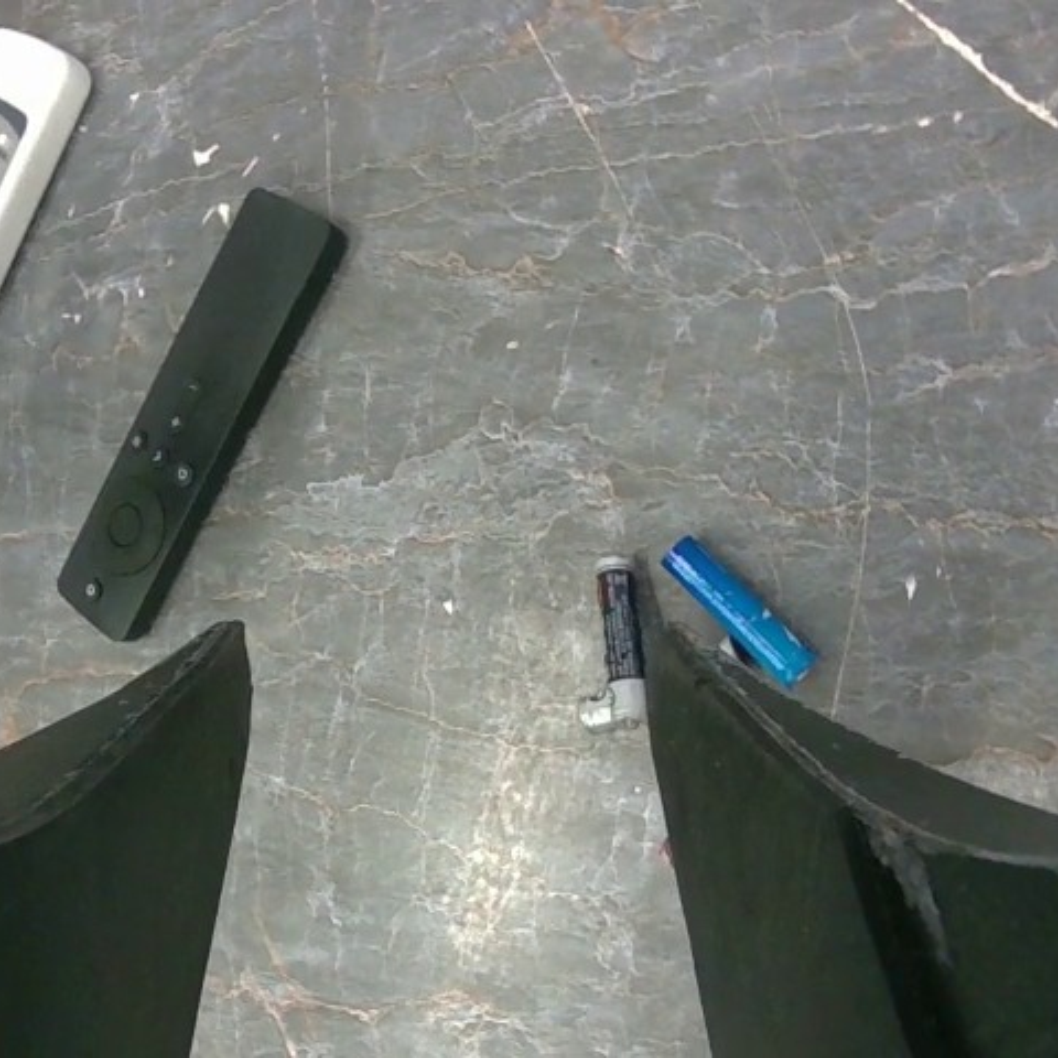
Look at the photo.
- physical length of the long slim black bar remote: 149mm.
- distance camera to the bright blue battery: 226mm.
- the white remote control vs the long slim black bar remote closest: The long slim black bar remote.
